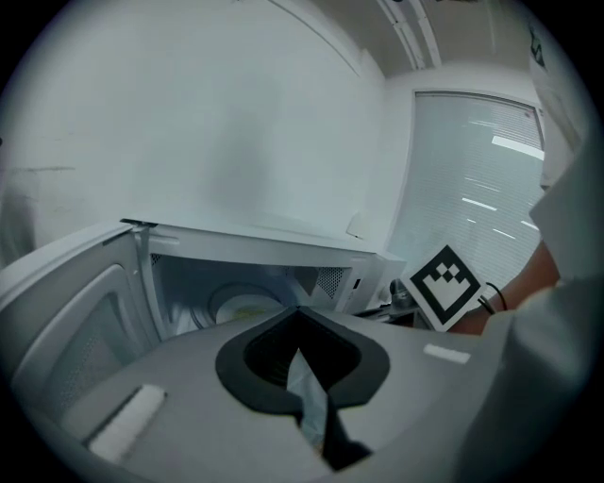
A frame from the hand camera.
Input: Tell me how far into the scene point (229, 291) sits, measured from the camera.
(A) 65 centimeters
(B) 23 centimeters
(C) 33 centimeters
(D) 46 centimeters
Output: (C) 33 centimeters
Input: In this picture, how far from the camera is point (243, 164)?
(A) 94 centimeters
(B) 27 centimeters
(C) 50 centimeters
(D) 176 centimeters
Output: (C) 50 centimeters
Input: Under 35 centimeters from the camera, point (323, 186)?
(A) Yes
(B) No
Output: (B) No
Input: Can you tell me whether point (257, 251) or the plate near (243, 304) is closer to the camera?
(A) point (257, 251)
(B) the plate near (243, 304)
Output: (A) point (257, 251)
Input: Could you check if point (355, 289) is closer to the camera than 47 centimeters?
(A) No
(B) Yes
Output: (B) Yes
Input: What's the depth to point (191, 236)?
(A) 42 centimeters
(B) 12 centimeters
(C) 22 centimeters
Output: (B) 12 centimeters
